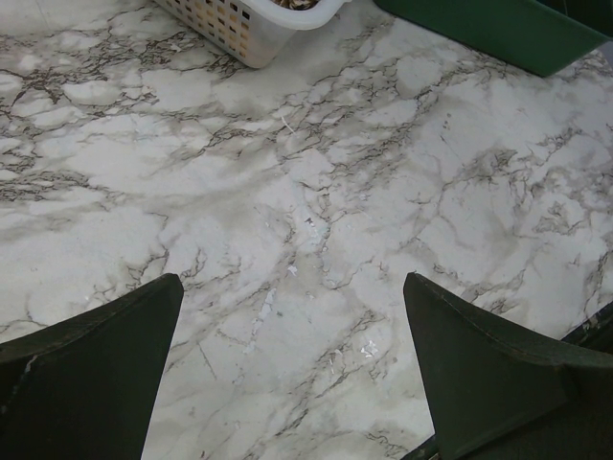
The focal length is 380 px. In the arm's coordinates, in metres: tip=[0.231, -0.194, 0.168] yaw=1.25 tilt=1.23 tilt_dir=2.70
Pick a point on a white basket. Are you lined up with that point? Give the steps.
White basket: at (252, 29)
Spot straight below the gripper: (232, 322)
Error right in the picture ≈ -0.011 m, after correcting for the viewing angle (in raw pixels, the point is right of the landing spot)
Error up in the picture ≈ 0.210 m
Picture right, in the arm's axes = (cos(yaw), sin(yaw)) = (cos(1.25), sin(1.25)) = (0.315, 0.949)
Picture up, in the arm's axes = (-sin(yaw), cos(yaw)) = (-0.949, 0.315)
Move = error right × picture right + error up × picture up = -0.011 × (0.315, 0.949) + 0.210 × (-0.949, 0.315) = (-0.203, 0.056) m
New position = tip + move = (0.231, -0.194) + (-0.203, 0.056) = (0.028, -0.138) m
Distance to move = √((-0.203)² + 0.056²) = 0.211 m
Lined up (within 0.02 m)? 0.211 ≥ 0.02, so no
